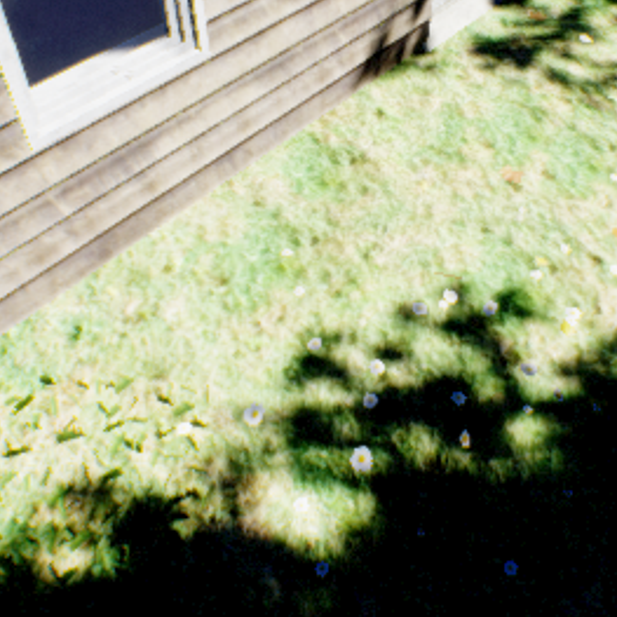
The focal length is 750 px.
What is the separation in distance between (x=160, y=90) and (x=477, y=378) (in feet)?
7.21

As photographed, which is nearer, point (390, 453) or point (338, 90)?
point (390, 453)

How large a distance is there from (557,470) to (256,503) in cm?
138

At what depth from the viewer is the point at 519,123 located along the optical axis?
5000 mm

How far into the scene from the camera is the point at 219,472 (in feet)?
12.1

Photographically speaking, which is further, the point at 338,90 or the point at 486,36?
the point at 486,36

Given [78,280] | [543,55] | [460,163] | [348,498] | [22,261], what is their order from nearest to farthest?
[348,498]
[22,261]
[78,280]
[460,163]
[543,55]

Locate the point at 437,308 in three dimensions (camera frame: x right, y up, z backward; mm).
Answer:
(715, 8, -4143)

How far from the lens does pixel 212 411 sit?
3855 mm

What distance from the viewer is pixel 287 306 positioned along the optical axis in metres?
4.19

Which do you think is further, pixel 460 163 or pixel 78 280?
pixel 460 163

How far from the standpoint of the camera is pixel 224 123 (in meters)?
4.38

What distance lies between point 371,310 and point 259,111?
1433 mm

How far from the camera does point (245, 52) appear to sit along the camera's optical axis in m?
4.13

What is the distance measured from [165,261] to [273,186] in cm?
82

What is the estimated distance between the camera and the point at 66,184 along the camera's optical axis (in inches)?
150

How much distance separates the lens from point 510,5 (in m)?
5.86

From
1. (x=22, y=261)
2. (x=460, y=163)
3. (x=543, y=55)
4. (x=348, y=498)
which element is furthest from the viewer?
(x=543, y=55)

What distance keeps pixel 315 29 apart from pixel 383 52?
0.88m

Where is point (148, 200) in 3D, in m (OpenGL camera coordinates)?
(-0.88, 0.62, -4.32)

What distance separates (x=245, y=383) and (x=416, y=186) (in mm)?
1662

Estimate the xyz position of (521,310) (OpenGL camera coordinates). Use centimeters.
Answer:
(118, -1, -411)

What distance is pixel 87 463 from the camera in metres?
3.74
